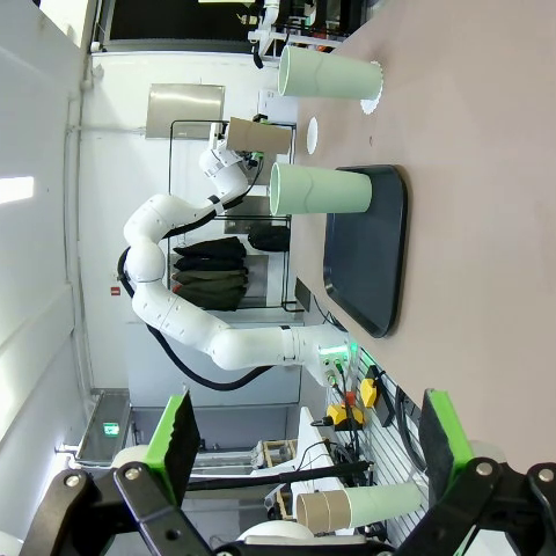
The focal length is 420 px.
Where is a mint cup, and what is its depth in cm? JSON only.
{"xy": [301, 190], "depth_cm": 63.4}
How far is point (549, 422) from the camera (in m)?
0.30
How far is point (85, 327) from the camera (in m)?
4.29
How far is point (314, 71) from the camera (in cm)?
57.9
